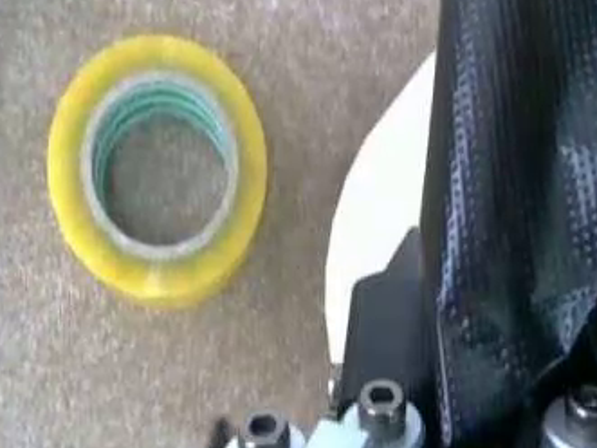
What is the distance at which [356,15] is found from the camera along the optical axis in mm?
454

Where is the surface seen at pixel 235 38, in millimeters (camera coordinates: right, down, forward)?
(-42, -99, 439)

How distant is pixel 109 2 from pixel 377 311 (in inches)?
14.58

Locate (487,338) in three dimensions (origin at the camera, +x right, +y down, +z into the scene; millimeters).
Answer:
(31, 14, 92)

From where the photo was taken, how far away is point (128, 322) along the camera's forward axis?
394 mm

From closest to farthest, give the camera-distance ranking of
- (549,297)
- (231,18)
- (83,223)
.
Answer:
(549,297), (83,223), (231,18)

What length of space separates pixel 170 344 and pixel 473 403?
1.064ft

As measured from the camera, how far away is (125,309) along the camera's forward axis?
1.298 ft

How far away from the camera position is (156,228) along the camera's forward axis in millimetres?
407

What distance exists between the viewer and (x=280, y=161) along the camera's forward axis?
42.9 centimetres

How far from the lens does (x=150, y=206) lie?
0.409 meters

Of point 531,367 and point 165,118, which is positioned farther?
point 165,118

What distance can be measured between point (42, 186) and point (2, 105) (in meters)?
0.046

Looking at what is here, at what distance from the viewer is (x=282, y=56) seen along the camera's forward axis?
442mm

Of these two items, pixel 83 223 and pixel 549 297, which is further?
pixel 83 223

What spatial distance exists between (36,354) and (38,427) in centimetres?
3.3

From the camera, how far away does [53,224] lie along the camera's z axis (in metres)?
0.400

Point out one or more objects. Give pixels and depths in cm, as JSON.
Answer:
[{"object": "yellow tape roll", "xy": [157, 168], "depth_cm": 41.4}]
